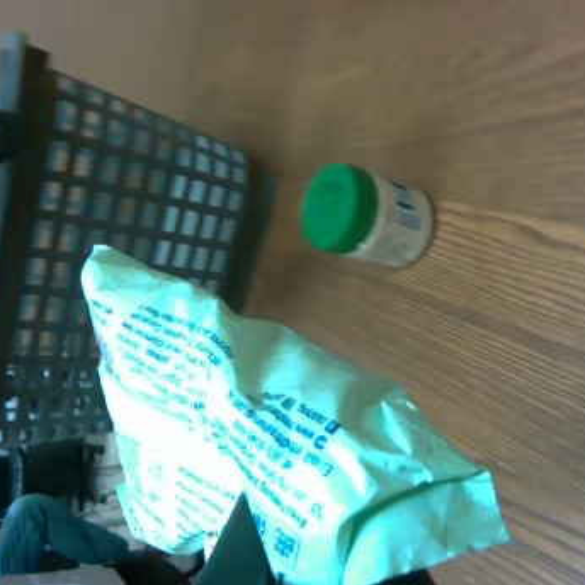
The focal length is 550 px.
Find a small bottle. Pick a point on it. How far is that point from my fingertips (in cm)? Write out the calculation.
Where the fingertips would meet: at (332, 506), depth ≈ 9.5 cm
Small bottle: at (366, 215), depth ≈ 38.9 cm
Ahead = object depth - fingertip depth = 38.9 - 9.5 = 29.4 cm
Right of the fingertips ≈ 2.3 cm
Down from the fingertips ≈ -9.7 cm
Straight-line distance = √(ahead² + right² + down²) = √(29.4² + 2.3² + (-9.7)²) = 31.0 cm
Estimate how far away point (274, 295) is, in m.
0.612
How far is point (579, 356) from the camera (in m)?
0.329
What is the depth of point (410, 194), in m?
0.420
